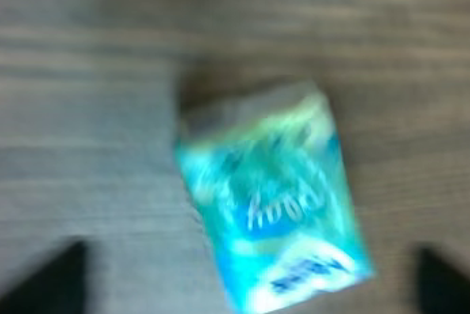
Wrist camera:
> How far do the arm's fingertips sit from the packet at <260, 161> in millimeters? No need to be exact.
47 mm
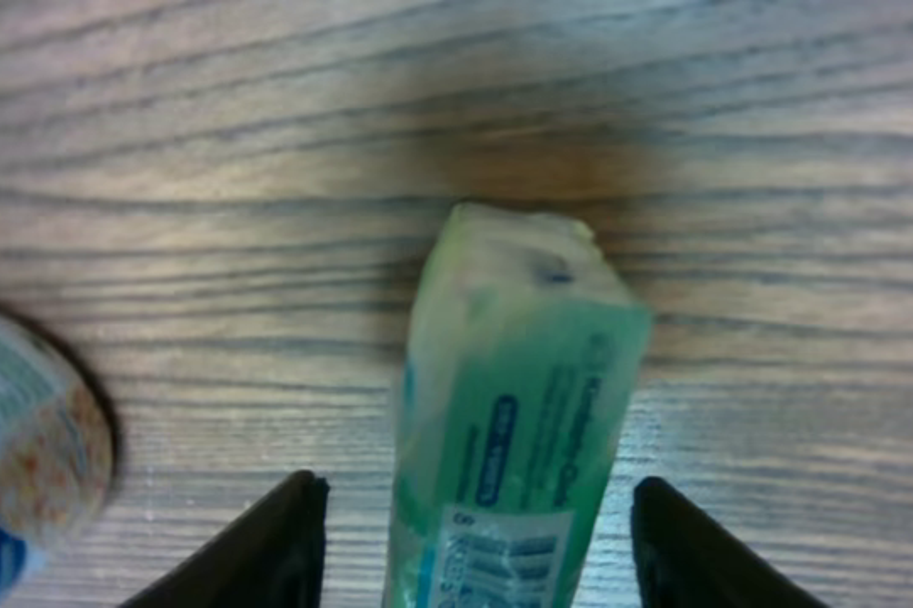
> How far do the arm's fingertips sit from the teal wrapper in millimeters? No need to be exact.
46 mm
